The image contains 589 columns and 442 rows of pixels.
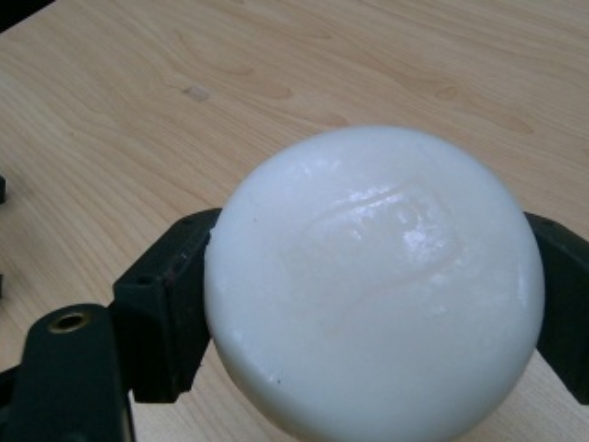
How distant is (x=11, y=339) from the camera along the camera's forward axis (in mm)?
225

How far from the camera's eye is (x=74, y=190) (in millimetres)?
272

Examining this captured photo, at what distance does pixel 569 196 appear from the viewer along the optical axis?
20.0 centimetres

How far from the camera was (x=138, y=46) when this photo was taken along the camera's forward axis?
34.3 cm

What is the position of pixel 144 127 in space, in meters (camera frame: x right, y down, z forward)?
(-0.105, -0.065, 0.291)

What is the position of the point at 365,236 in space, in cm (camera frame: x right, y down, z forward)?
(1.3, 0.3, 7.2)

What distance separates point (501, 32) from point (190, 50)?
9.32 inches

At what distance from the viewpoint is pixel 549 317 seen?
0.08m

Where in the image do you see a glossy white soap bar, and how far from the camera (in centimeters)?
(376, 280), 6.9 centimeters

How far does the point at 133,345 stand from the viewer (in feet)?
0.23

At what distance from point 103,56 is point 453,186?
355 millimetres

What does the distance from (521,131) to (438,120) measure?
4.9cm

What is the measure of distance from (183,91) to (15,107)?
13.9 cm

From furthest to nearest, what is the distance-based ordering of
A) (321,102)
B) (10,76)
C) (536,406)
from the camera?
(10,76) > (321,102) > (536,406)

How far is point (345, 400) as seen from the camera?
0.211ft

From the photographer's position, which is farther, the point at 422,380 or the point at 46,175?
the point at 46,175

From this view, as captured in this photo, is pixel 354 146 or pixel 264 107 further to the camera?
pixel 264 107

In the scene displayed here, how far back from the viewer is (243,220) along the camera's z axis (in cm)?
7.9
